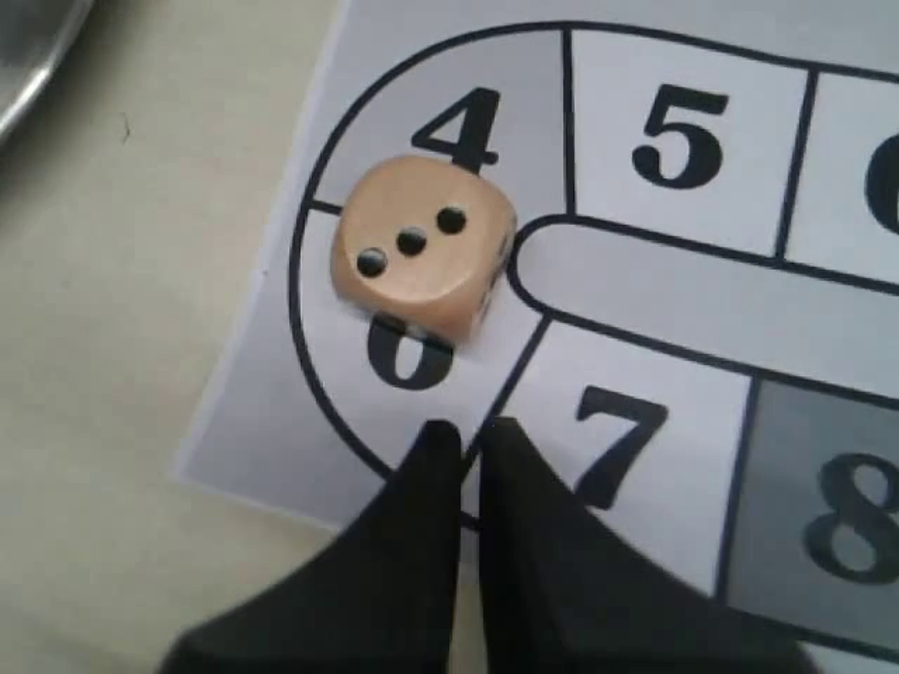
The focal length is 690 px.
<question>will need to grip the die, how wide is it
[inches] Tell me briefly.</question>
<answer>Something like 1.2 inches.</answer>
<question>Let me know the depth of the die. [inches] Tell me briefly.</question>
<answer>Somewhere near 4.8 inches.</answer>
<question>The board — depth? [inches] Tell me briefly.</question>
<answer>About 5.7 inches from the camera.</answer>
